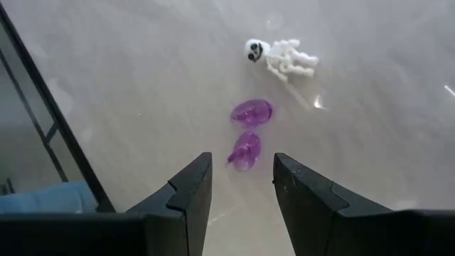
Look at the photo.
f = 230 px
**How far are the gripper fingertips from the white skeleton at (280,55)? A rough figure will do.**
2in

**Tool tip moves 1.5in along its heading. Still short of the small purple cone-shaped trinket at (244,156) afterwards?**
No

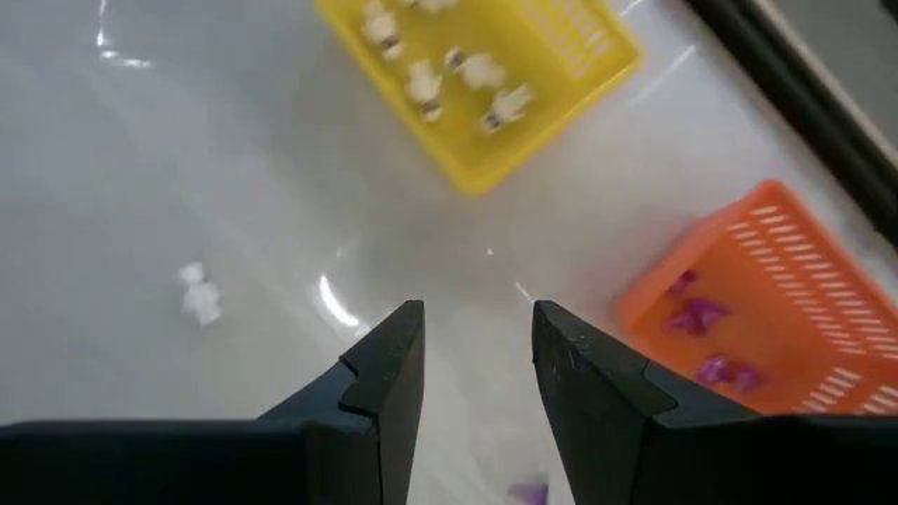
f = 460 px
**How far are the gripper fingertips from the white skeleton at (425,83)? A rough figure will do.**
7in

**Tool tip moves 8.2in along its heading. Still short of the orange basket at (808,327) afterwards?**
No

